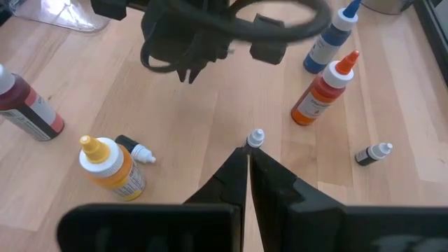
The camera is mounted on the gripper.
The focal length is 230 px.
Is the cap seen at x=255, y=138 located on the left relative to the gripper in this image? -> no
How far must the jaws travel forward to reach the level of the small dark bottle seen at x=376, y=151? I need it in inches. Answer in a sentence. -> Along where the gripper points, the separation between its tips and the small dark bottle seen at x=376, y=151 is 5.6 inches.
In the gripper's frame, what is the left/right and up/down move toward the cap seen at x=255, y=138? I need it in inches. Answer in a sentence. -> The sideways and vertical offset from the gripper's axis to the cap seen at x=255, y=138 is 1.0 inches to the right and 1.8 inches down.
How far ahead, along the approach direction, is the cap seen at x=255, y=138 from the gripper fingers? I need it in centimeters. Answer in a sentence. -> Moving straight along its axis, the tool tip reaches the level of the cap seen at x=255, y=138 after 13.3 centimeters.
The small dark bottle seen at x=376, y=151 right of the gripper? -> yes
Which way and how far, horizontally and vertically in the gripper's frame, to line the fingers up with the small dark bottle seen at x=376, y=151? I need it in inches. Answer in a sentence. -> To center the small dark bottle seen at x=376, y=151 on the tool axis, the gripper moves 6.7 inches to the right and 2.7 inches down.
